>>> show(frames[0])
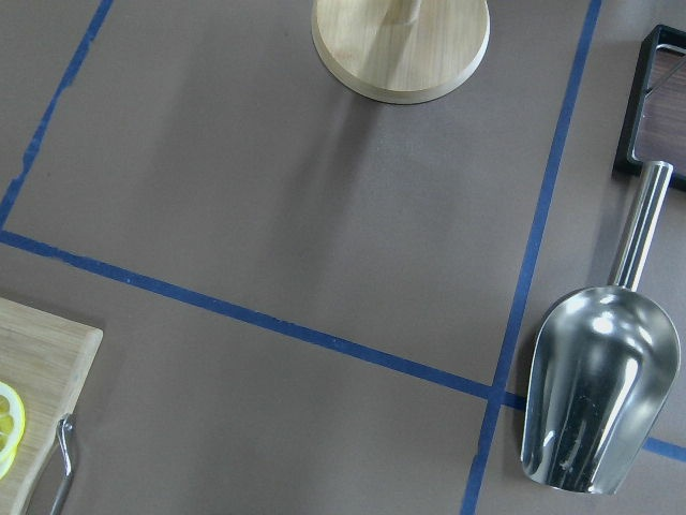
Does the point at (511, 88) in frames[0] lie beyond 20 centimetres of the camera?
yes

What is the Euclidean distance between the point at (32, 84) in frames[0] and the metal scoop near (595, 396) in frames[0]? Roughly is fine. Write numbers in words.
forty-nine centimetres

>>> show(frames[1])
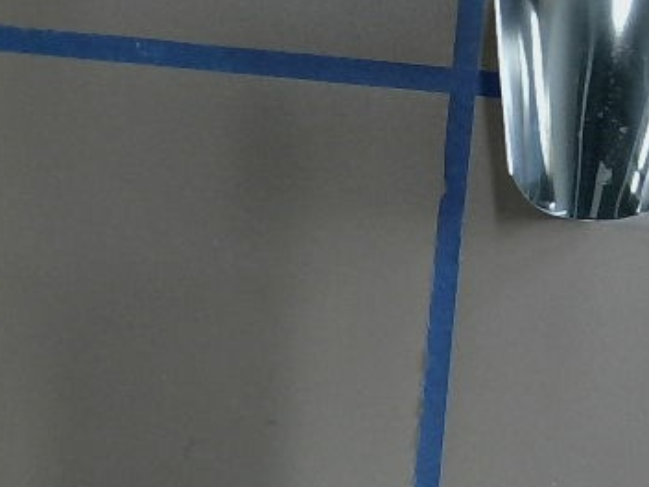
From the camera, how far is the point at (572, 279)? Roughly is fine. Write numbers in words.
thirty-two centimetres

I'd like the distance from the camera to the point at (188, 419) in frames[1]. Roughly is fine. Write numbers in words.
thirty-three centimetres

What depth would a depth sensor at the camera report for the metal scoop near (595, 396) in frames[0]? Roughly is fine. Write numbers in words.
thirty-three centimetres

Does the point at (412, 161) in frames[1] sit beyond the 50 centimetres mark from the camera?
no

